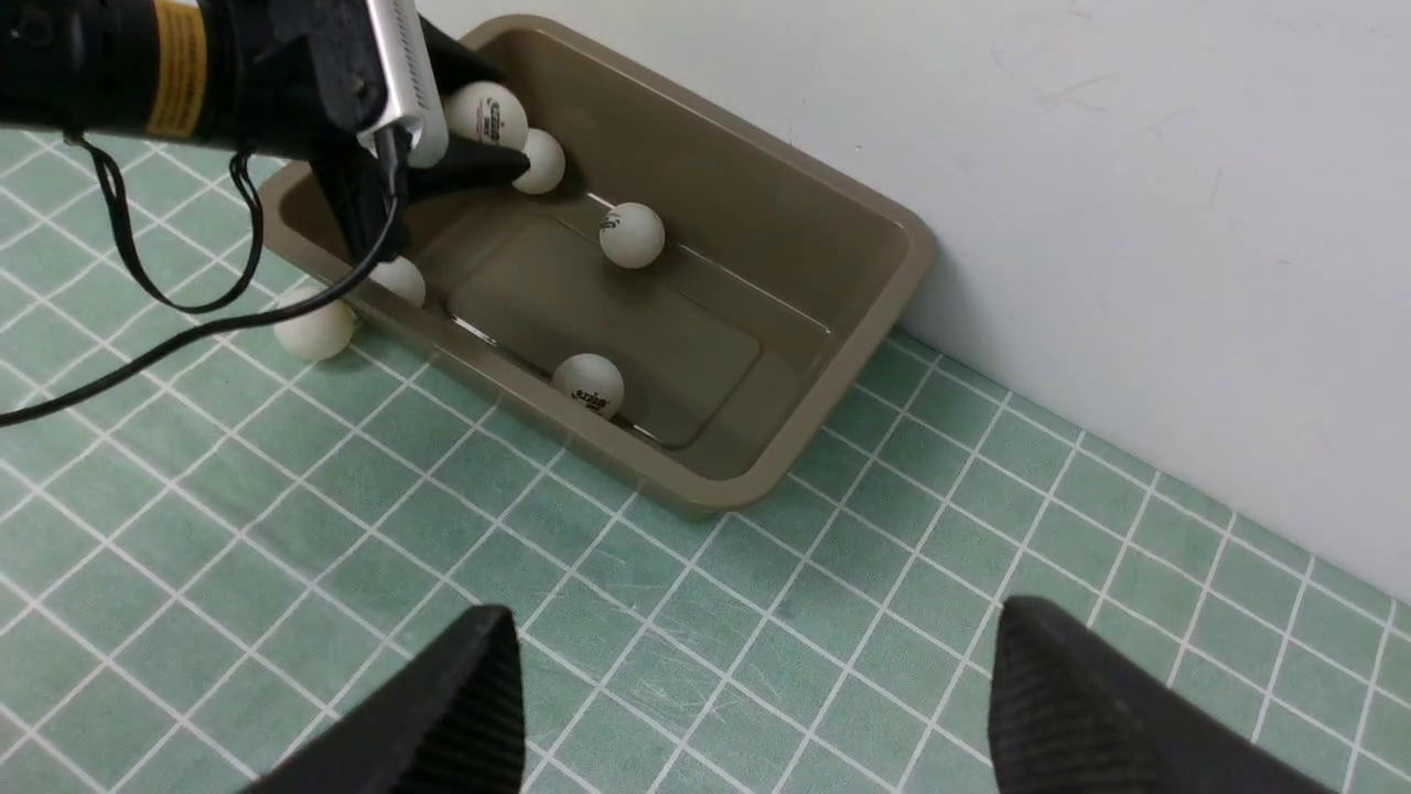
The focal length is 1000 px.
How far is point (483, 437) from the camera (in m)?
0.55
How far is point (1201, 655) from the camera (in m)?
0.54
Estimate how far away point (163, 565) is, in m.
0.49
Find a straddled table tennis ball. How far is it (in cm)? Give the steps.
Location: (585, 376)
Endpoints: (562, 363), (623, 399)
Size in pixels = √((623 - 562)² + (399 - 363)²) = 71 px
True size ≈ 3.7 cm
Depth = focal length × true size / size in pixels = 1000 × 3.7 / 71 = 52.1 cm
